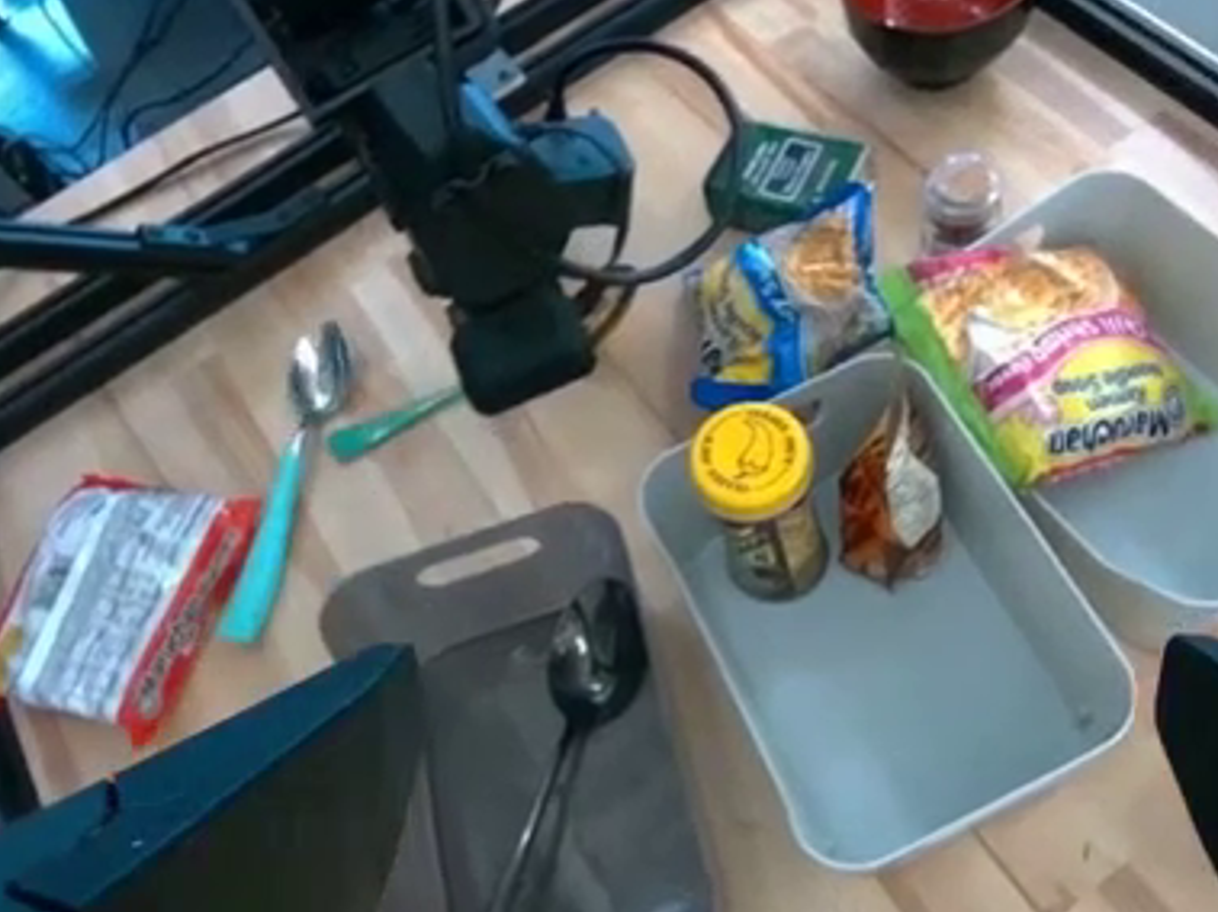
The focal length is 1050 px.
How wide is the yellow-lidded jar from the gripper's point of view (meters)?

0.039 metres

What depth would a depth sensor at the camera report for the yellow-lidded jar (meters)?

0.416 metres

Of the spoon at (319, 370) and the noodle packet at (782, 300), which one is farther from the camera?

The spoon

